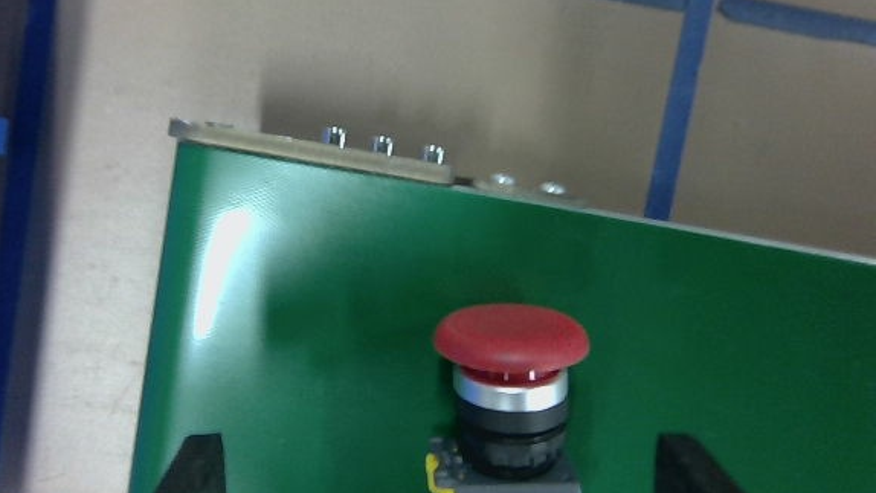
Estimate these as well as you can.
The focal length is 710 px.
Prompt: Where do I need to move, side to side and up and down, to be pointing at the red-capped button? Answer in a sentence.
Response: Shift it 19 millimetres right and 12 millimetres up.

